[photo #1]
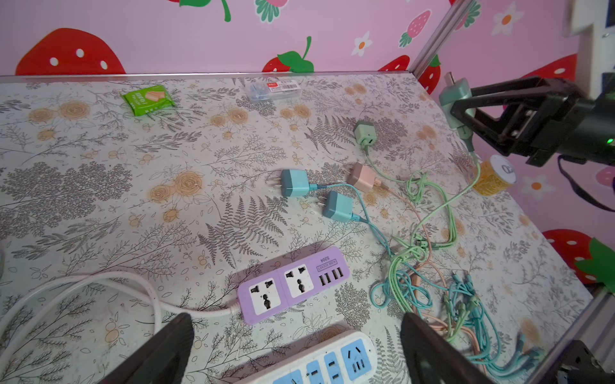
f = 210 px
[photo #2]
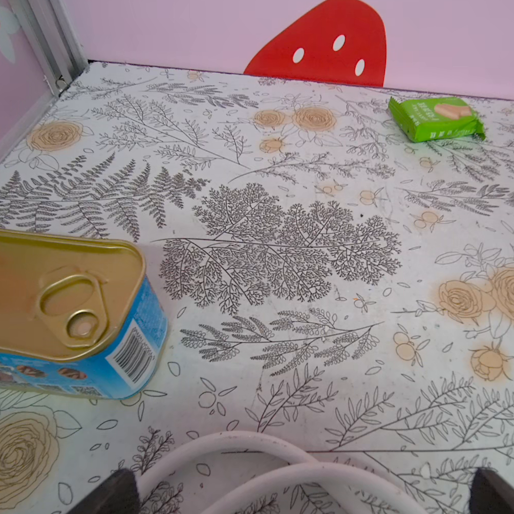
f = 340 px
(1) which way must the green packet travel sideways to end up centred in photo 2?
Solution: Left.
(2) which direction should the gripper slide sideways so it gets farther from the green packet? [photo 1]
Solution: Right.
